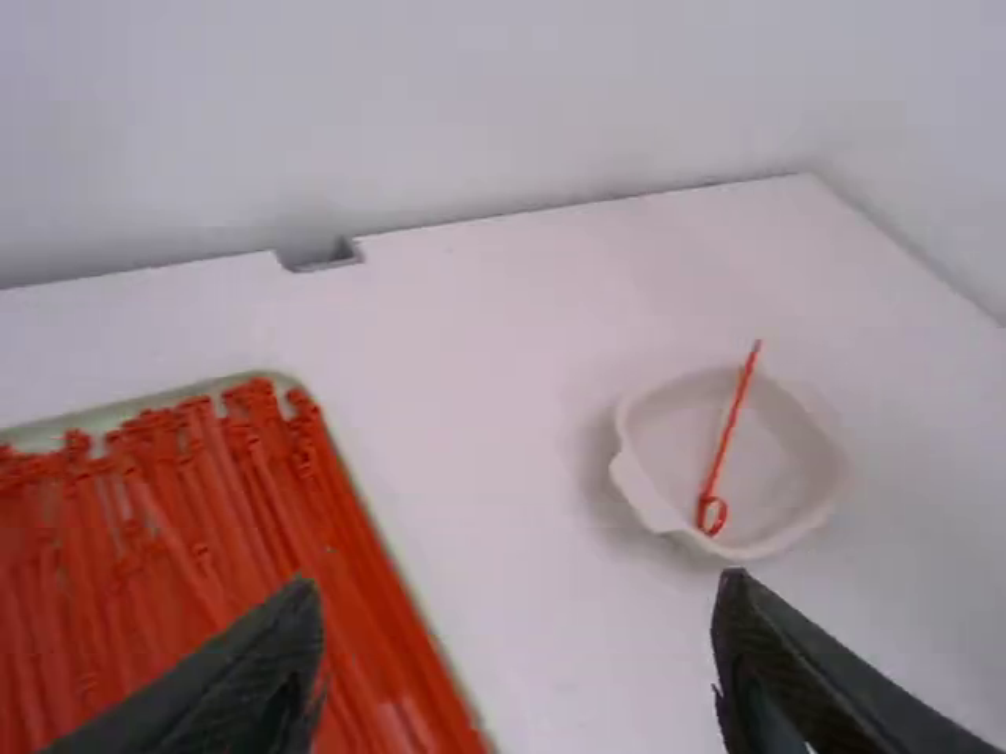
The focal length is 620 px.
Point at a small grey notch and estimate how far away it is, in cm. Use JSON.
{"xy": [323, 256], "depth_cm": 53.9}
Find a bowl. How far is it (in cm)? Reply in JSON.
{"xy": [643, 486], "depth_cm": 39.4}
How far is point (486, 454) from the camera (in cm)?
42.3
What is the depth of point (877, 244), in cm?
85.9
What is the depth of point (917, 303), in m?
0.77
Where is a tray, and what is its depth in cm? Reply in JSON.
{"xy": [356, 473], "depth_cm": 38.3}
